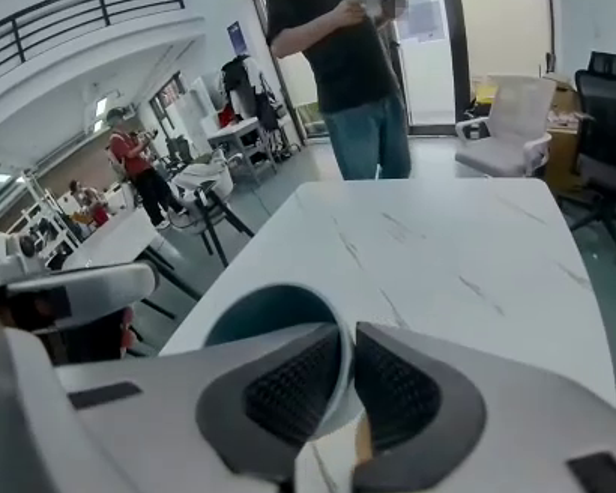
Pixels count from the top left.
Depth reading at the spot at pixel (528, 172)? Reply in plain English. Looks like 89.3 cm.
depth of the spot at pixel (302, 247)
Reply in plain English. Looks like 50.8 cm.
Please report the distance between the lens and the spot at pixel (458, 164). Reply in plain English. Estimated at 175.7 cm.
From where this photo was taken, how far away is the spot at pixel (437, 290)? Reply in plain English. It's roughly 31.1 cm from the lens.
Give me the depth of the spot at pixel (398, 218). Reply in plain English. Roughly 45.5 cm.
What's the range from the camera to the spot at pixel (293, 120)? Reply in plain English. I'd estimate 336.1 cm.
Along the viewing direction, how far away is the spot at pixel (278, 205)? Reply in plain English. The camera is 231.3 cm from the spot at pixel (278, 205).
